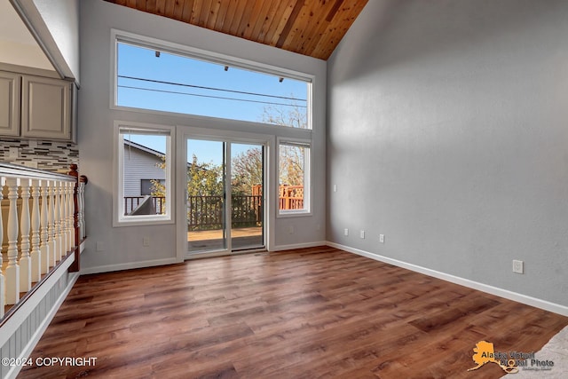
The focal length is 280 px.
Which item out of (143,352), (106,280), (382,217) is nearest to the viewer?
(143,352)

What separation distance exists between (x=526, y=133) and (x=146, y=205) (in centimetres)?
458

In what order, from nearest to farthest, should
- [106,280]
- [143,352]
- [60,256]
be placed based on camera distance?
[143,352] < [60,256] < [106,280]

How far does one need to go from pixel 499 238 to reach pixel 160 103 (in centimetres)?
455

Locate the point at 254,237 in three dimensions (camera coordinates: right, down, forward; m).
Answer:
(-0.52, 0.84, 4.92)

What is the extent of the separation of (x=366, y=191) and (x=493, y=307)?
224cm

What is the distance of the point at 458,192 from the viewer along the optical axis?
326 centimetres

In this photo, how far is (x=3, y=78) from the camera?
291 cm

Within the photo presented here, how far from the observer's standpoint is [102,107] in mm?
3652

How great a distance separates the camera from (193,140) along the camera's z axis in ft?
14.2

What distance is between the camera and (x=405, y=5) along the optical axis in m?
3.89

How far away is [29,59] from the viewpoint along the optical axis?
10.3 feet

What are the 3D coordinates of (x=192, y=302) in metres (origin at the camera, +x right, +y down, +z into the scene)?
(-0.89, 1.09, 2.71)

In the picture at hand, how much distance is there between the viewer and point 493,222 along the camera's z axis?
2963 millimetres

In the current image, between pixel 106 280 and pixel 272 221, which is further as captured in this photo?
pixel 272 221

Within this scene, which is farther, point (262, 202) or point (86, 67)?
point (262, 202)

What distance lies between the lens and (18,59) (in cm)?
313

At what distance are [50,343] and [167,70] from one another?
361 cm

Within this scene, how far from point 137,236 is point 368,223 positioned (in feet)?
11.2

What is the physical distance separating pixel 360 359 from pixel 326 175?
3826mm

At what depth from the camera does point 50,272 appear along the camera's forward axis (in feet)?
6.80

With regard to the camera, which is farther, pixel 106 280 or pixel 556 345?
pixel 106 280

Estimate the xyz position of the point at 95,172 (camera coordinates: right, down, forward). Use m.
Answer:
(-2.44, -0.22, 3.61)
